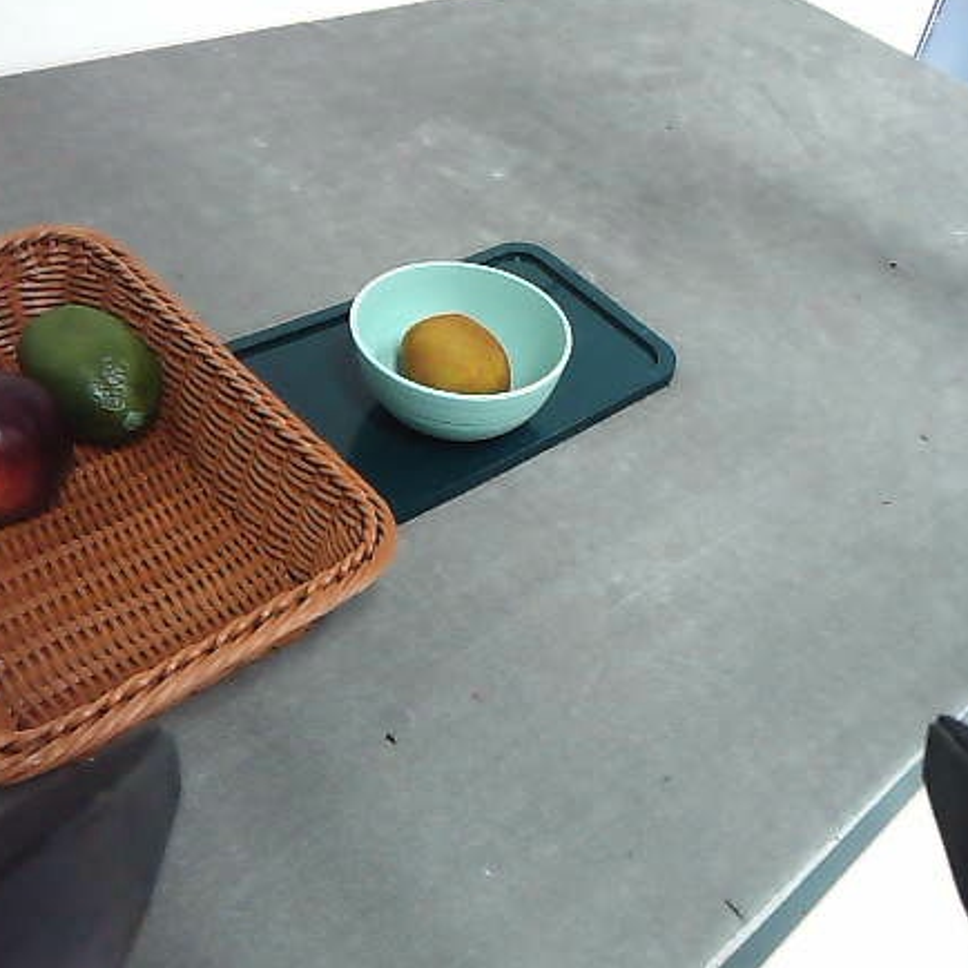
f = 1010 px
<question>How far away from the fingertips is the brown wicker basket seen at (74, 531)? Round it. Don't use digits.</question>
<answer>forty-one centimetres</answer>
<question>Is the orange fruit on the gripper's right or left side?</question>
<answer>left</answer>
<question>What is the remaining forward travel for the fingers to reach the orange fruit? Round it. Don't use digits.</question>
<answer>forty-four centimetres</answer>
